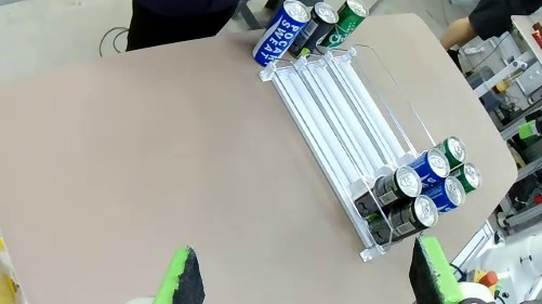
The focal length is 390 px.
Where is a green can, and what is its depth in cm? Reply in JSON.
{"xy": [465, 173], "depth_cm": 62.9}
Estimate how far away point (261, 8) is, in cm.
208.2
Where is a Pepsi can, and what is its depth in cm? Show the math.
Position in the image: (432, 166)
Opposite edges: (422, 154), (441, 181)
Size in pixels = sqrt((441 - 422)^2 + (181 - 154)^2) = 33 px
Actual size: about 5.3 cm
Distance from the camera = focal length * actual size / size in pixels = 390 * 5.3 / 33 = 62.6 cm
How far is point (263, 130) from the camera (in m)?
0.655
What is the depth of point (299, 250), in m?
0.583
